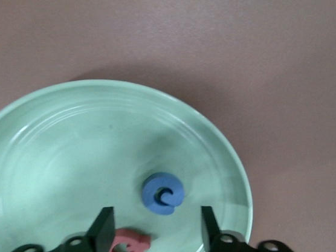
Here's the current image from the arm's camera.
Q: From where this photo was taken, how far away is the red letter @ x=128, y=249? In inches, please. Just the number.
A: 7.2
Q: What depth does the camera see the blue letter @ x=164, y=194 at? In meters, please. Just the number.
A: 0.172
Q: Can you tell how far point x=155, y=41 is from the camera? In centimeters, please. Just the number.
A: 15.3
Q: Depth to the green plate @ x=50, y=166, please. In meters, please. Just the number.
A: 0.169
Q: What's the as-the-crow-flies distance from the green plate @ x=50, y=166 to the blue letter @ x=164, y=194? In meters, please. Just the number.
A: 0.085
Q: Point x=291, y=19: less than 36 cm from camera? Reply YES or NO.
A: YES
